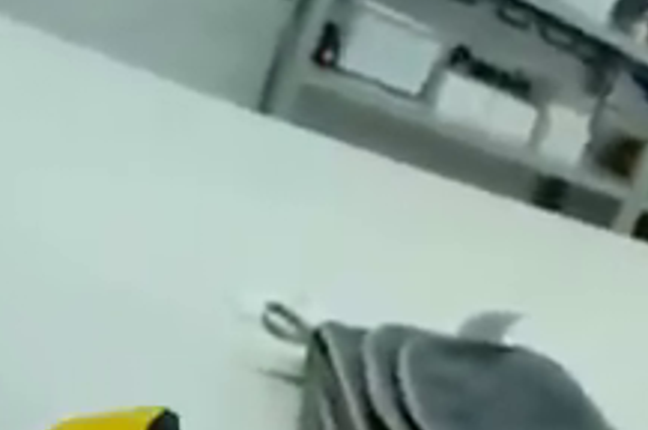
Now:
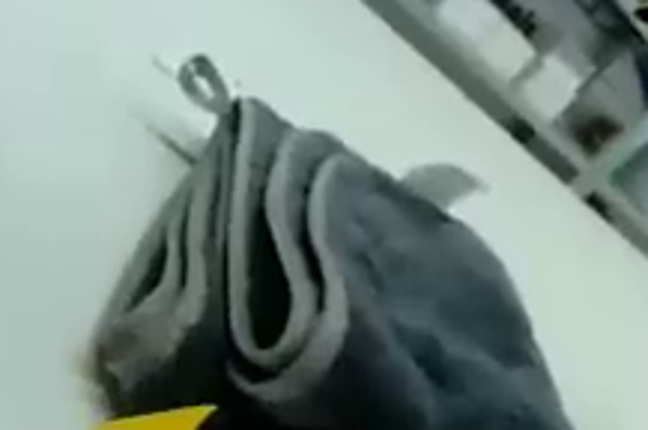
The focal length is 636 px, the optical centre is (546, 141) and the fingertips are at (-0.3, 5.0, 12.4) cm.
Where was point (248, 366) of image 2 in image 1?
out of view
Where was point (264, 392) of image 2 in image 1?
out of view
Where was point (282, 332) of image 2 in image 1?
out of view
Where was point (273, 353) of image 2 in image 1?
out of view
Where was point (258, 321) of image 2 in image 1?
out of view
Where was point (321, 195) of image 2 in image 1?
[407, 381]
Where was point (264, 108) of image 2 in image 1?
[339, 327]
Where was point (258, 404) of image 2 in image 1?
out of view
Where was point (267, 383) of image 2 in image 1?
out of view
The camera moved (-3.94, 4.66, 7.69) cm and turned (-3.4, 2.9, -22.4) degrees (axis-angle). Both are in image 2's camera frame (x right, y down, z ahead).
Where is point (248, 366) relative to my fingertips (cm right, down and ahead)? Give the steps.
In image 1: out of view, so can't triangulate
Depth ≈ 15.6 cm
Right of the camera ≈ -8.3 cm
Down from the camera ≈ 6.3 cm
From the fingertips = (right, down, depth) - fingertips = (-8.3, 6.3, 15.6) - (-0.3, 5.0, 12.4) = (-8.0, 1.3, 3.2) cm
Between the fingers? no
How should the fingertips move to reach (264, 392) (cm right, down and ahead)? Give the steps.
In image 1: out of view, so can't triangulate
Depth ≈ 14.8 cm
Right of the camera ≈ -7.5 cm
Down from the camera ≈ 6.7 cm
From the fingertips = (right, down, depth) - fingertips = (-7.5, 6.7, 14.8) - (-0.3, 5.0, 12.4) = (-7.2, 1.7, 2.4) cm
Between the fingers? no
